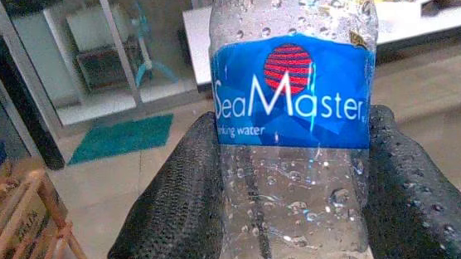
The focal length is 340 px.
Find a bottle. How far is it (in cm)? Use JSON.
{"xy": [293, 21], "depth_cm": 8.0}
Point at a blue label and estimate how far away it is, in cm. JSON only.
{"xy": [295, 90], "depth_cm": 7.6}
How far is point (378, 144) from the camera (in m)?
0.08
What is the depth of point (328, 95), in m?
0.08
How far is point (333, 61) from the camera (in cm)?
7.7
